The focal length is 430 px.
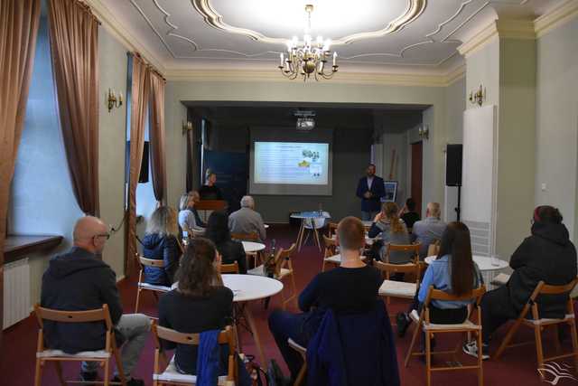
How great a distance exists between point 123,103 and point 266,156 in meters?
7.17

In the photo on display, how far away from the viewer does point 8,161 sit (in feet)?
10.3

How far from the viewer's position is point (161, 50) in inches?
273

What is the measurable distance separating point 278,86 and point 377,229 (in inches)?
157

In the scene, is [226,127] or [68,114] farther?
[226,127]

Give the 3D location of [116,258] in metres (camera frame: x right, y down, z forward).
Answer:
(-2.21, 0.83, 5.54)

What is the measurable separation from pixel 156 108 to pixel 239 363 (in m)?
5.67

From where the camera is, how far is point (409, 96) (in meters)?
8.03

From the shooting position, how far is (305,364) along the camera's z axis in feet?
7.97

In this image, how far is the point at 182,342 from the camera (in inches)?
80.5

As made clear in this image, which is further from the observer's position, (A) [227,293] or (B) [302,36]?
(B) [302,36]

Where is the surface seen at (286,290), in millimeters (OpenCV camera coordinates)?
(-29, 1244, 5516)

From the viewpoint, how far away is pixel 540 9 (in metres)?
5.08

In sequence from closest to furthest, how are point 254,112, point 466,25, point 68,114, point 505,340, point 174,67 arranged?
point 505,340
point 68,114
point 466,25
point 174,67
point 254,112

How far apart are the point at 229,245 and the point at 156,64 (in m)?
4.79

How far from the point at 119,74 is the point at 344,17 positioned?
117 inches

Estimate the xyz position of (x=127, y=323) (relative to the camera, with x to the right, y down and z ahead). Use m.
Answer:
(-1.03, 0.83, 2.77)

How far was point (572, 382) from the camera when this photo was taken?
3031 millimetres

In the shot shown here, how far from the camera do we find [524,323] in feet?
10.8

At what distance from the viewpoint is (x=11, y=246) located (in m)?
3.80

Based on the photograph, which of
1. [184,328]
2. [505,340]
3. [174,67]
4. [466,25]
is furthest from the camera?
[174,67]

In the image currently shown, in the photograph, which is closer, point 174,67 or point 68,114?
point 68,114

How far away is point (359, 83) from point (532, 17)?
10.3 feet
